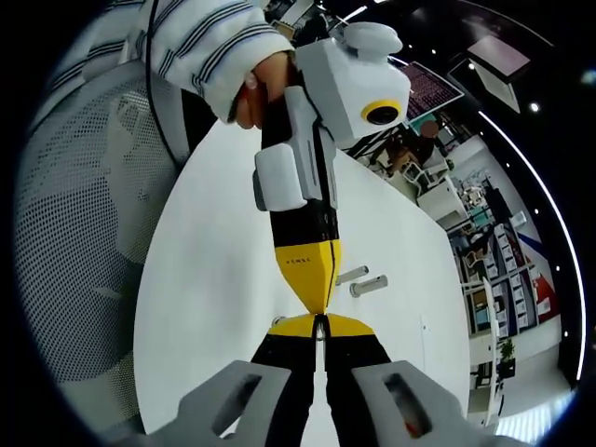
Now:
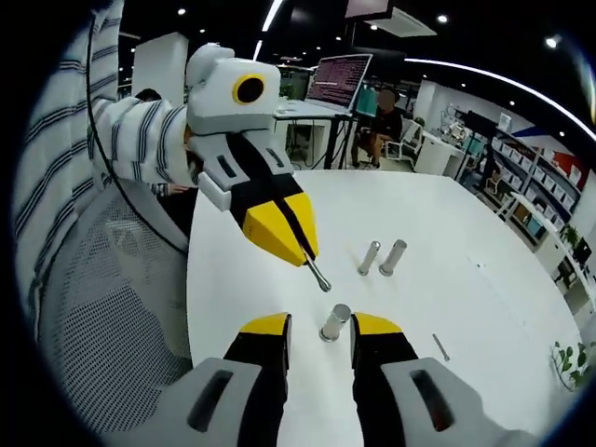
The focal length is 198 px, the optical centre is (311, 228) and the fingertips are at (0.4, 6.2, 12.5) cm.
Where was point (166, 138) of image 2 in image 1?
[232, 50]
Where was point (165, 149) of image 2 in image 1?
[221, 61]
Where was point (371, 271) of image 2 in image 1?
[342, 284]
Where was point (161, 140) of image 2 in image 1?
[224, 48]
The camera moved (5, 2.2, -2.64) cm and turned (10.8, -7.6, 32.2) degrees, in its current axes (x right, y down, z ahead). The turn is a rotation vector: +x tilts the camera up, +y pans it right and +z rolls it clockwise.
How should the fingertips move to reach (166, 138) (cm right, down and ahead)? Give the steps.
Same point in image 1: (232, 50)
Lens distortion: too large to triangulate
Depth ≈ 14.9 cm
Right of the camera ≈ -15.2 cm
Down from the camera ≈ -9.4 cm
Offset = (right, down, depth) − fingertips = (-15.2, -9.4, 14.9) − (0.4, 6.2, 12.5) = (-15.6, -15.6, 2.4) cm
Is that point where the fingertips would close? no
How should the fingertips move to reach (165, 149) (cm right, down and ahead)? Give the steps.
Same point in image 1: (221, 61)
Lens distortion: too large to triangulate
Depth ≈ 15.4 cm
Right of the camera ≈ -15.4 cm
Down from the camera ≈ -8.3 cm
Offset = (right, down, depth) − fingertips = (-15.4, -8.3, 15.4) − (0.4, 6.2, 12.5) = (-15.8, -14.5, 2.9) cm
Is that point where the fingertips would close? no
